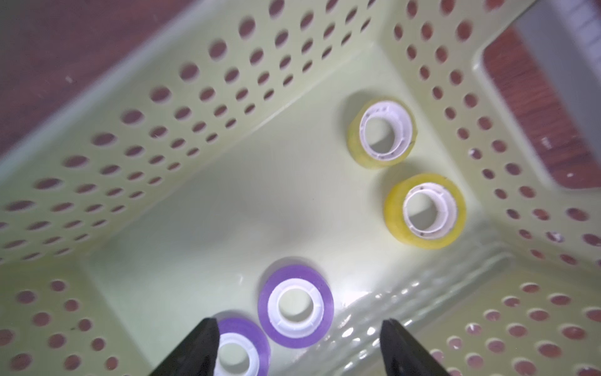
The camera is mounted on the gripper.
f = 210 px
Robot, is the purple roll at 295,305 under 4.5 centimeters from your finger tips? Nope.
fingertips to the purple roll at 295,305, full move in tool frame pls Left 0.4 centimeters, down 4.3 centimeters and forward 4.2 centimeters.
